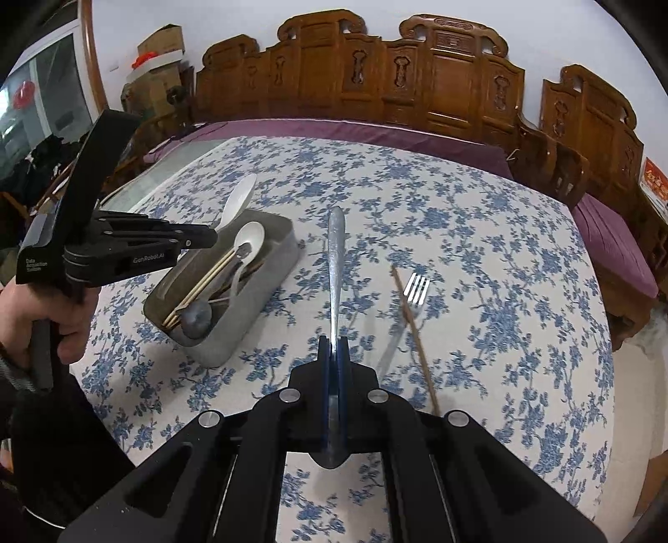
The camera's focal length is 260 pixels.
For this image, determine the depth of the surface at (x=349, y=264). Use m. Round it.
About 0.35 m.

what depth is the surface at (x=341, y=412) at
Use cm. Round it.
Close to 8 cm.

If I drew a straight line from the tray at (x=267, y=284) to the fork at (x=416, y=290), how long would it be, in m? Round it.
It comes to 0.18 m.

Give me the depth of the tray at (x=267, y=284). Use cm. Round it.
Somewhere near 30 cm.

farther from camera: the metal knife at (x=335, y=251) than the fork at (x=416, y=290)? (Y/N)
N

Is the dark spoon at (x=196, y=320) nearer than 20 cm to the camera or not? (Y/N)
N

